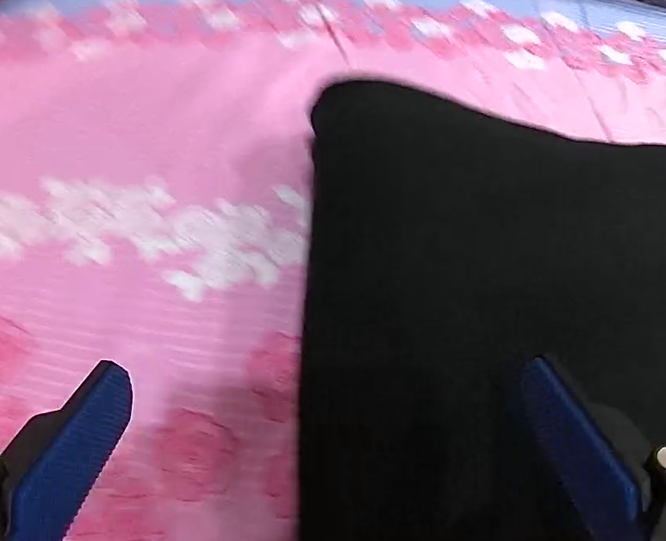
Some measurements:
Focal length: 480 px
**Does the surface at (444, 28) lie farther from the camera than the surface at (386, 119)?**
Yes.

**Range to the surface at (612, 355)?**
About 146 millimetres.

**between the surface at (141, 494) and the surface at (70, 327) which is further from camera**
The surface at (70, 327).

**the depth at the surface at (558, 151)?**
About 199 millimetres.

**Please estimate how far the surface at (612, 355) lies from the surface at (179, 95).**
About 308 millimetres.

